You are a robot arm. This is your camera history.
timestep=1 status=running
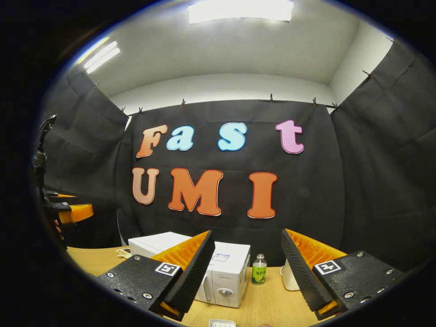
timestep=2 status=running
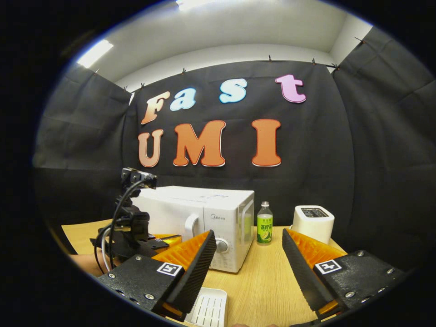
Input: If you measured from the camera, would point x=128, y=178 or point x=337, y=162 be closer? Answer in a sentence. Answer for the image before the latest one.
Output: Point x=337, y=162 sits closer.
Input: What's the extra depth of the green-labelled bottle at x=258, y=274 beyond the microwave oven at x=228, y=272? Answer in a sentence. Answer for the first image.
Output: The green-labelled bottle at x=258, y=274 is 5.3 in farther back.
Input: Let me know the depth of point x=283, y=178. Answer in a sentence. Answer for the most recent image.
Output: It's roughly 26.4 in from the lens.
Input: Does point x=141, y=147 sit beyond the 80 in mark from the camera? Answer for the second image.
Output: No.
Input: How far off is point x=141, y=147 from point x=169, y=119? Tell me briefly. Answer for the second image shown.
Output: roughly 12.5 in
